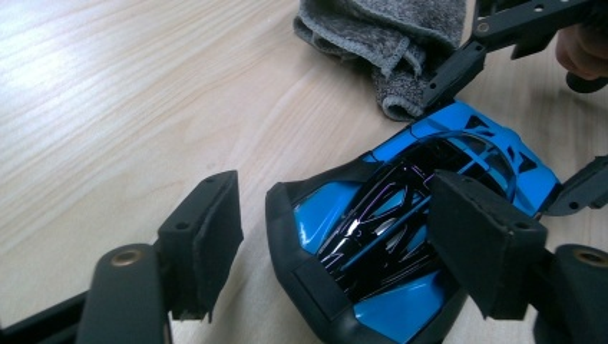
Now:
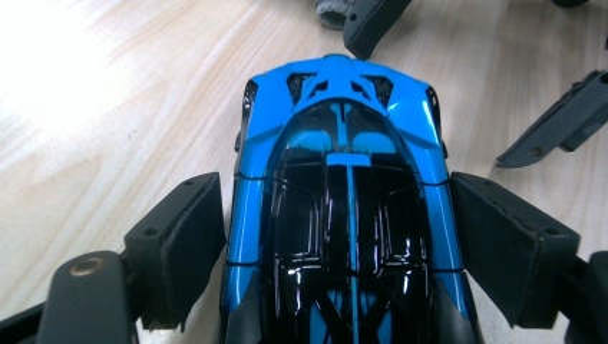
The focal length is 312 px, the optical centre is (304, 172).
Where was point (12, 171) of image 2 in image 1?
[107, 185]
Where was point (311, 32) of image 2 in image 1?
[359, 98]
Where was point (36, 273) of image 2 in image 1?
hidden
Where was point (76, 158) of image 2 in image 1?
[162, 180]
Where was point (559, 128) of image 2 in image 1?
moved
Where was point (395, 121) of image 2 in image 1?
moved
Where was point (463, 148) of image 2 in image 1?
hidden
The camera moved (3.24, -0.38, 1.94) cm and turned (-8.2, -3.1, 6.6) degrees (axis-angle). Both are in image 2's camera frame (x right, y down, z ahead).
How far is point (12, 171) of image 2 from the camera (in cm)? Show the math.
Same point in image 1: (107, 185)
Lens distortion: small
Corrected for the turn = (107, 185) rotated by (8.2, 3.1, -6.6) degrees = (130, 162)
Disparity in x = 130 - 12 = 118 px
Pixels from centre = 130 - 304 = -174 px
Depth = (focal length × move right - pixels from centre × move ahead) / disparity = (312 × 3.24 - (-174) × 1.94) / 118 = (1010.88 - (-337.56)) / 118 = 1348.44 / 118 = 11.4 cm
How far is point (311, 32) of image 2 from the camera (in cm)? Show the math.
Same point in image 1: (359, 98)
Lens distortion: small
Corrected for the turn = (359, 98) rotated by (8.2, 3.1, -6.6) degrees = (368, 40)
Disparity in x = 368 - 311 = 57 px
Pixels from centre = 368 - 304 = 64 px
Depth = (focal length × move right - pixels from centre × move ahead) / disparity = (312 × 3.24 - 64 × 1.94) / 57 = (1010.88 - 124.16) / 57 = 886.72 / 57 = 15.6 cm
